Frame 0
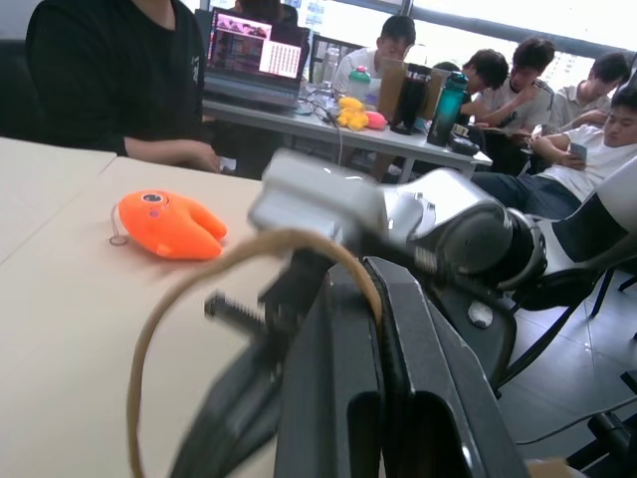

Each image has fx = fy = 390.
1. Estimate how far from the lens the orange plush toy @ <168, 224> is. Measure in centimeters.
44.0
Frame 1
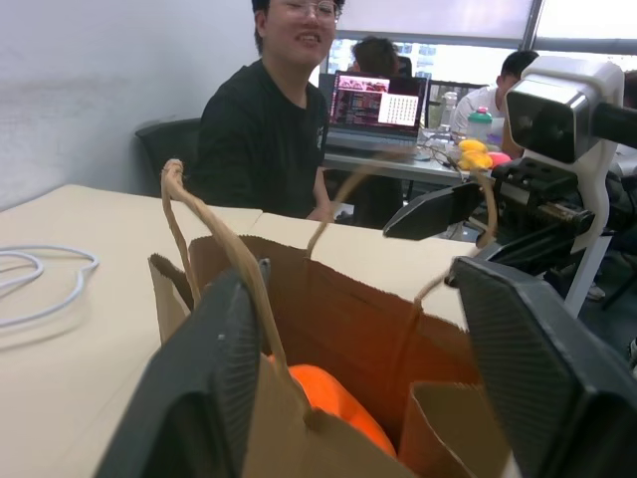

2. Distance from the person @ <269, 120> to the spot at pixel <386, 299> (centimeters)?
74.4
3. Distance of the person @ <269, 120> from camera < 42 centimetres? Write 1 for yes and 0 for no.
0
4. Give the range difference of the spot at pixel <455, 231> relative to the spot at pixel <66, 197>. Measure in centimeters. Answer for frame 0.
-29.8
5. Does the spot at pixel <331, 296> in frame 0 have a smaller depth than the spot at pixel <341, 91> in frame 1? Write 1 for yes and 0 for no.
1
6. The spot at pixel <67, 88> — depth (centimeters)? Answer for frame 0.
84.9
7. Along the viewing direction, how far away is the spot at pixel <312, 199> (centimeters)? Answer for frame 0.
14.6
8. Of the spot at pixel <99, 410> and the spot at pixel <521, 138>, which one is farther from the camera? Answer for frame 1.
spot at pixel <99, 410>
